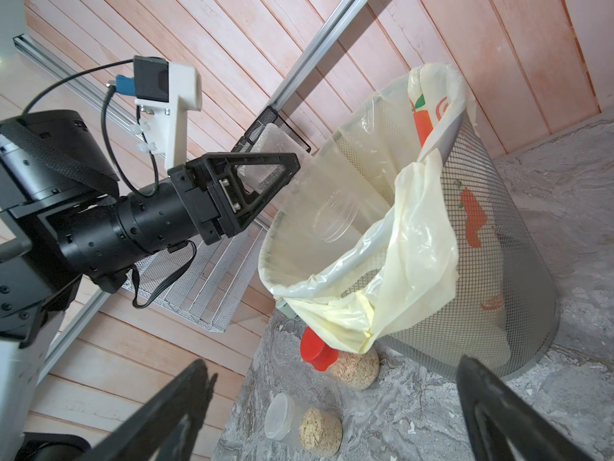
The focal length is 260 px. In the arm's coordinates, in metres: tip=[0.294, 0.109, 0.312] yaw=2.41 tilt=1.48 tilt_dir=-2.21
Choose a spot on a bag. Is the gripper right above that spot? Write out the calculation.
Bag: pixel (413, 256)
Where the gripper would land: below the image
Offset right in the image ≈ 0.030 m
Offset up in the image ≈ 0.064 m
Image right, in the arm's axes = (cos(yaw), sin(yaw)) = (cos(2.41), sin(2.41)) = (-0.744, 0.668)
Image up, in the arm's axes = (-sin(yaw), cos(yaw)) = (-0.668, -0.744)
Move = offset right · image right + offset up · image up = 0.030 · (-0.744, 0.668) + 0.064 · (-0.668, -0.744) = (-0.065, -0.028) m
Target = tip + move = (0.294, 0.109) + (-0.065, -0.028) = (0.229, 0.081) m
Length of the move = √((-0.065)² + (-0.028)²) = 0.071 m
Lined up (within 0.02 m)? 0.071 ≥ 0.02, so no
